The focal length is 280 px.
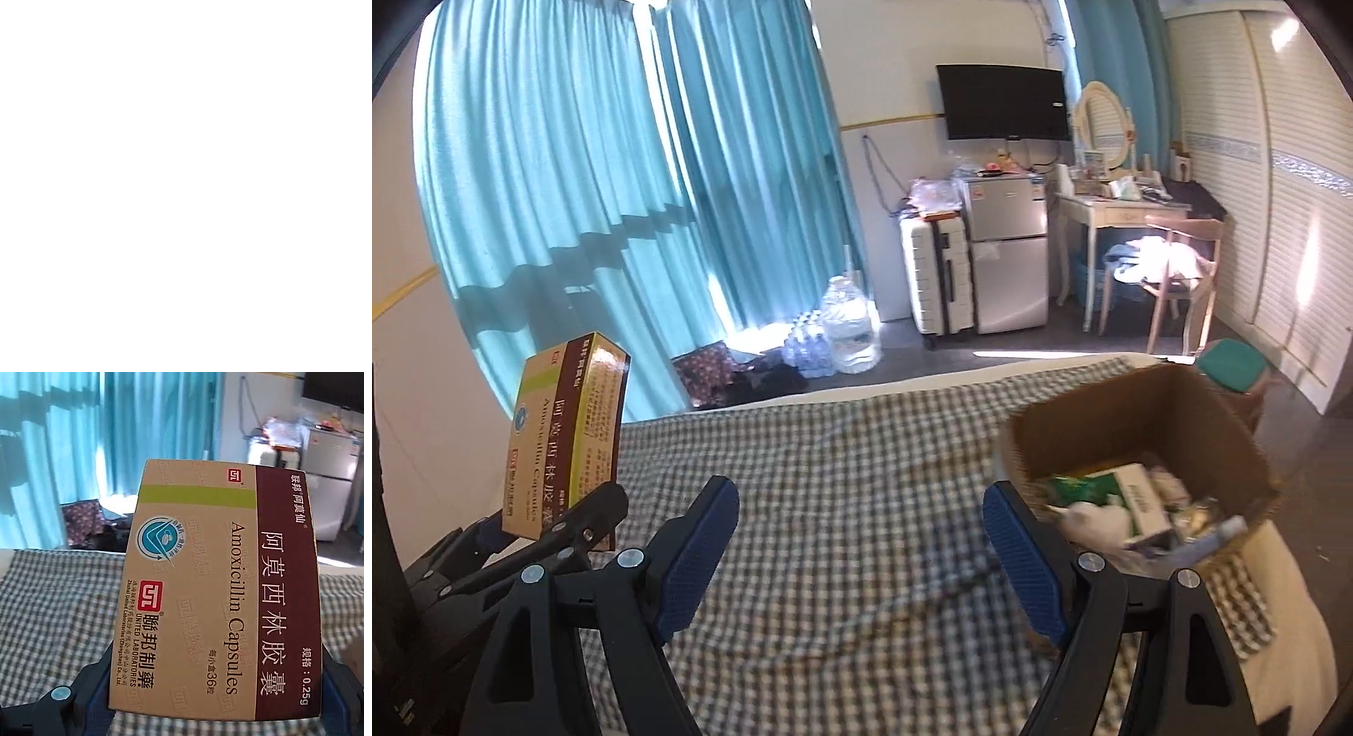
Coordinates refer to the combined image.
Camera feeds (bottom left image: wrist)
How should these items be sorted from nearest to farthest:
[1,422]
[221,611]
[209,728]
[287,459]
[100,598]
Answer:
[221,611] < [209,728] < [100,598] < [1,422] < [287,459]

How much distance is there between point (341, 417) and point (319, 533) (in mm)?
932

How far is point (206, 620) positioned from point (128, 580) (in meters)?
0.031

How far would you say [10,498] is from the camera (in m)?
1.022

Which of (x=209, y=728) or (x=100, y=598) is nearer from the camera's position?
(x=209, y=728)

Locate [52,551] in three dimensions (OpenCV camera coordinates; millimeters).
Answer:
(-323, -8, 637)

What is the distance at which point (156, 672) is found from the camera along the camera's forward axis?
0.085 metres

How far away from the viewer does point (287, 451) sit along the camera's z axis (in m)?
1.548

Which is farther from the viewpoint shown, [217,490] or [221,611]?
[217,490]

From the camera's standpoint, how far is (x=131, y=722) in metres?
0.357

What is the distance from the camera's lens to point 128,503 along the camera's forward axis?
7.206ft

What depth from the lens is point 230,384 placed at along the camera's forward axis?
1.689 m

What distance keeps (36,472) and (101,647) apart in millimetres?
1134

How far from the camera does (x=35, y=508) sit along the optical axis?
4.159ft

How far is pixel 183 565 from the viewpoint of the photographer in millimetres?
100

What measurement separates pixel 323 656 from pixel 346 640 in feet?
1.542

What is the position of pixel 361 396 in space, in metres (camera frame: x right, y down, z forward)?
(1.269, -1.197, 1.486)
